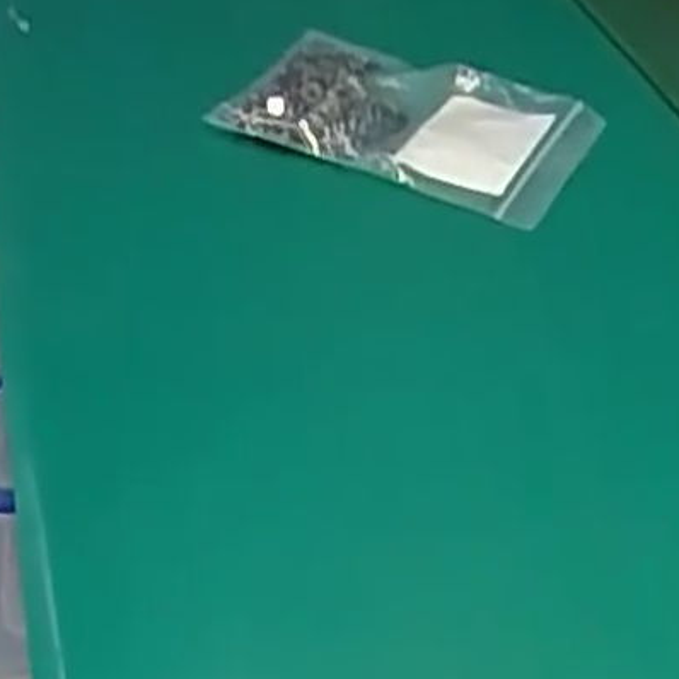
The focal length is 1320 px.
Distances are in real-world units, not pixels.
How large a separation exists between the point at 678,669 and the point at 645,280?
0.915 feet

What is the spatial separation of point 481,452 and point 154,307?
8.00 inches

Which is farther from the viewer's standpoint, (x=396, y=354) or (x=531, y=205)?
(x=396, y=354)

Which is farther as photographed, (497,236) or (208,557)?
(208,557)

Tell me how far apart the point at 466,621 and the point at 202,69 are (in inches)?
14.83

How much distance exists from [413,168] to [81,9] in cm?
37.5

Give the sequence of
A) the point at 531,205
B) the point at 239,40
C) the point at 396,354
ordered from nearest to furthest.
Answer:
the point at 531,205 → the point at 396,354 → the point at 239,40

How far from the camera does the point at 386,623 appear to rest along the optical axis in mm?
820

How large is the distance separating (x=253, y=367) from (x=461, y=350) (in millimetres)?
129

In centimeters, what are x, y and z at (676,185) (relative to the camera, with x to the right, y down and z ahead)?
(14.1, -6.5, 55.5)

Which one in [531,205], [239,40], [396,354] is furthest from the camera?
[239,40]

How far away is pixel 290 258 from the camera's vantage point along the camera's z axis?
65.5cm

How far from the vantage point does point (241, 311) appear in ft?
2.345

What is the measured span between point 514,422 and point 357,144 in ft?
0.658

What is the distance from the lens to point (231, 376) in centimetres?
75.0

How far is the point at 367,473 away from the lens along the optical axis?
75.9 cm

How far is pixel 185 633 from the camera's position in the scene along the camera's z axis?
849 millimetres

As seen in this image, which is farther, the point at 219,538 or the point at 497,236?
the point at 219,538

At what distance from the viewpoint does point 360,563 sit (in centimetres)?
79.8

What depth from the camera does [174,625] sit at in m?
0.858

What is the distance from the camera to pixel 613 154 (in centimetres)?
57.9

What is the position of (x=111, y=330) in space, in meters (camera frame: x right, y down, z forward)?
(-0.132, -0.005, 0.775)

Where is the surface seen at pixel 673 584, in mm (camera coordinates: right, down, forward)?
(184, 135, 719)
